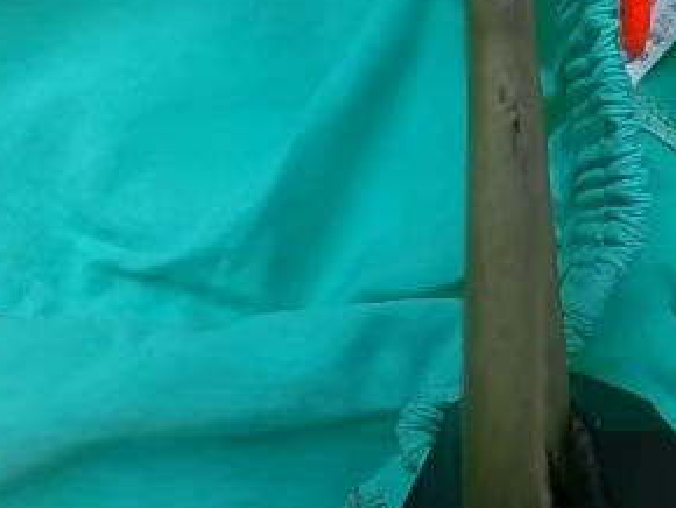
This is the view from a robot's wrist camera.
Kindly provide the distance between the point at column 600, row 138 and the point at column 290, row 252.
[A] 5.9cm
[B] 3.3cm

[A] 5.9cm

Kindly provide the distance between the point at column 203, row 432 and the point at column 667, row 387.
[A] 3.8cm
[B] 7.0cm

[B] 7.0cm

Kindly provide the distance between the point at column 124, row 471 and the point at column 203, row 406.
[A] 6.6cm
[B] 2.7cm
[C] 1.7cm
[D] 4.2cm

[C] 1.7cm

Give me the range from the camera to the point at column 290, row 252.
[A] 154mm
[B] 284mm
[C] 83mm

[A] 154mm

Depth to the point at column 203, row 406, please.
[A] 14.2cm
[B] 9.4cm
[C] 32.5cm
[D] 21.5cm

[A] 14.2cm

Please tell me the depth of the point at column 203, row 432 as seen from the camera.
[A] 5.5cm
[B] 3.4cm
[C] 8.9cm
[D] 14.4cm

[D] 14.4cm

